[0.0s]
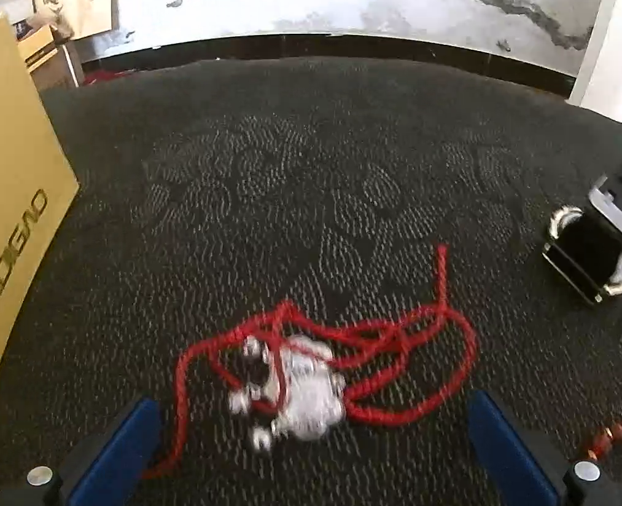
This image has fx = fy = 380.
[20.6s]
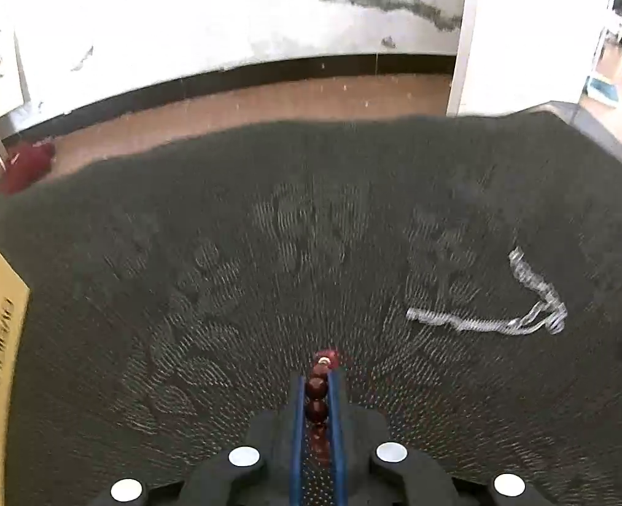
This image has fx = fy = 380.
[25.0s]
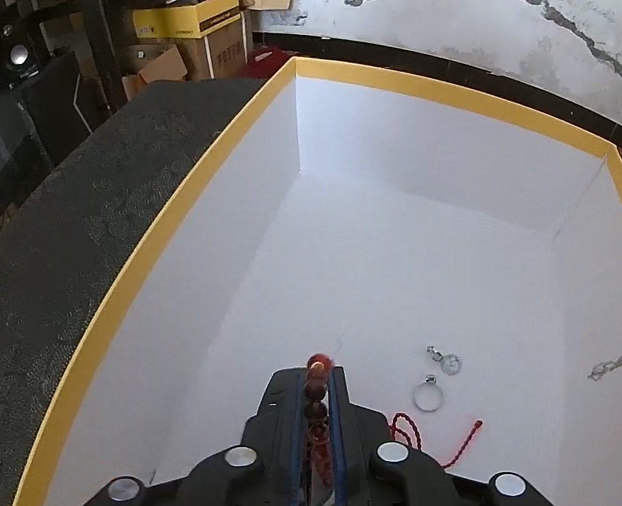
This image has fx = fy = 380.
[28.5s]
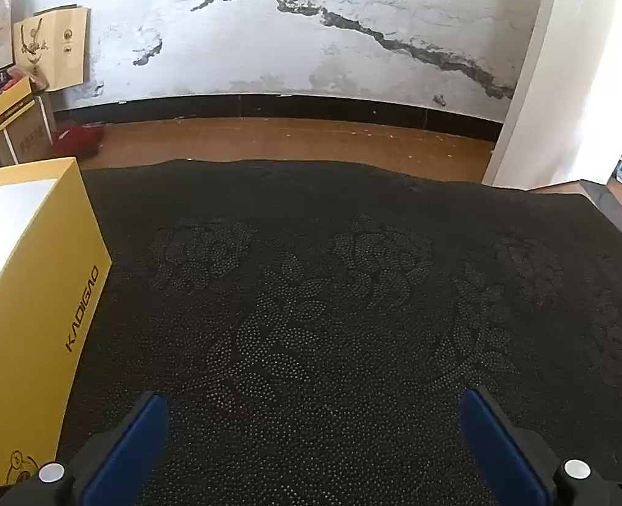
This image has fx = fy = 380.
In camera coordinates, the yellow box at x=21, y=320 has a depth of 6.3 inches.
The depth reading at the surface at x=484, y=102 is 58.3 inches.
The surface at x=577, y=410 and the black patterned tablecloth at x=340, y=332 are 8.2 inches apart.
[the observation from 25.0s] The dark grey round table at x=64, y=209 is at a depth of 12.0 inches.
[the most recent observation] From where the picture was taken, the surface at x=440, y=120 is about 60.8 inches away.
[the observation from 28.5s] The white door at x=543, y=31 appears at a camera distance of 31.2 inches.
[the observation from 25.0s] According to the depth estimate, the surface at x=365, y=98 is 9.8 inches from the camera.
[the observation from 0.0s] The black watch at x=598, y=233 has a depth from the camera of 4.2 inches.
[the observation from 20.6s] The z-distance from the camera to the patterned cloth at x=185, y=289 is 9.5 inches.
